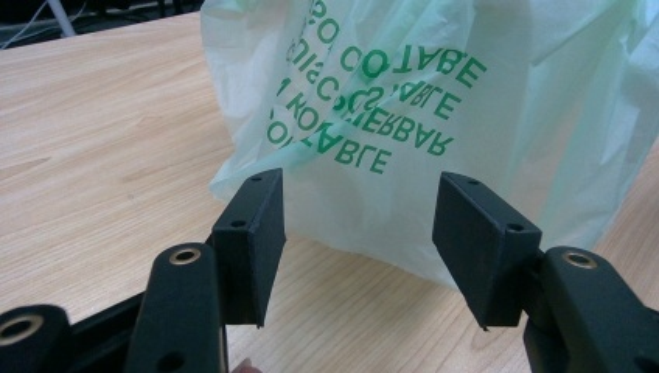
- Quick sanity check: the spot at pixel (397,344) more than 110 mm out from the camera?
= yes
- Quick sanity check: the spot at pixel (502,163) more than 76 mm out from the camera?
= yes
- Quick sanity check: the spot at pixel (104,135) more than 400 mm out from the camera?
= no
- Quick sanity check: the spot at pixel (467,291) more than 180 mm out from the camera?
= no
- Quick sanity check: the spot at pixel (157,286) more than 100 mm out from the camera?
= no
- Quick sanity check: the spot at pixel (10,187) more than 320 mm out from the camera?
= no
